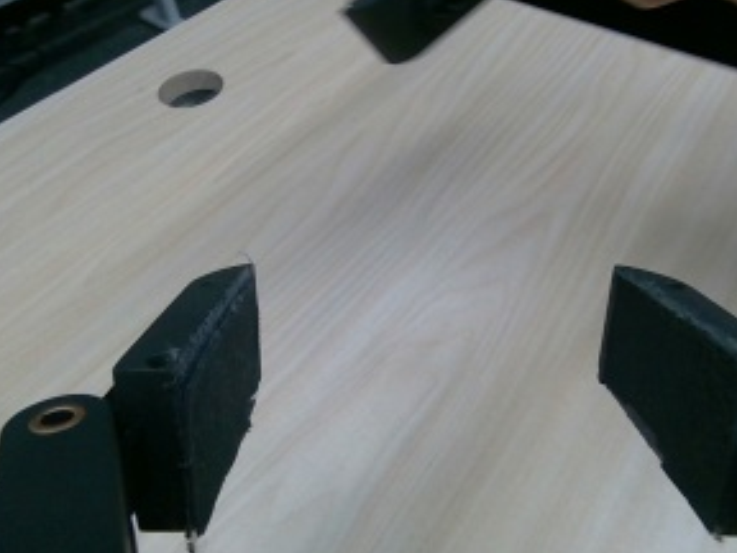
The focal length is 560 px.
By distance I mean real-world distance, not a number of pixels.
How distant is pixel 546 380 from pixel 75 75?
1.804m

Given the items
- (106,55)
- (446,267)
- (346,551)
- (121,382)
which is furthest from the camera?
(106,55)

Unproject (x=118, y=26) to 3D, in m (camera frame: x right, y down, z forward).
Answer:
(-0.810, -0.812, 1.810)

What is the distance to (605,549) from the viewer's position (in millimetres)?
219

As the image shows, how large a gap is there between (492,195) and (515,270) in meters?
0.058

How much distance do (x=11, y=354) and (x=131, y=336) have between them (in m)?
0.061

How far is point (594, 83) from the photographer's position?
15.92 inches

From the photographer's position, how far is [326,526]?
23.0 centimetres

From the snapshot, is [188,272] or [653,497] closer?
[653,497]

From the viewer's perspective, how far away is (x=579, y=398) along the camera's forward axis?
0.842ft

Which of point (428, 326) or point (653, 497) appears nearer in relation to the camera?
point (653, 497)

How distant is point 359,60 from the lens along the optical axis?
1.429 feet

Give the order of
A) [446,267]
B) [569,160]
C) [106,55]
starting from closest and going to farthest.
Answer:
[446,267]
[569,160]
[106,55]

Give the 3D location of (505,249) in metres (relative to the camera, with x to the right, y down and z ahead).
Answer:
(0.078, -0.015, 0.313)

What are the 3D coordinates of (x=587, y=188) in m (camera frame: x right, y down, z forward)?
(0.135, -0.055, 0.338)

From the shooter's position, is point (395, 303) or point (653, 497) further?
point (395, 303)

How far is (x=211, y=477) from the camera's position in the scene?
7.8cm

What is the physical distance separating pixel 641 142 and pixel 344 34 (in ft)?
0.820

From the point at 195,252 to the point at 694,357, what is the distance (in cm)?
28.8

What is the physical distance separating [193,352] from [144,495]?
19 mm

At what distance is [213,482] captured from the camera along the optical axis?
79 mm

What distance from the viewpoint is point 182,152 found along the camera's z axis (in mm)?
379

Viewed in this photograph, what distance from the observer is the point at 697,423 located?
7.6 centimetres
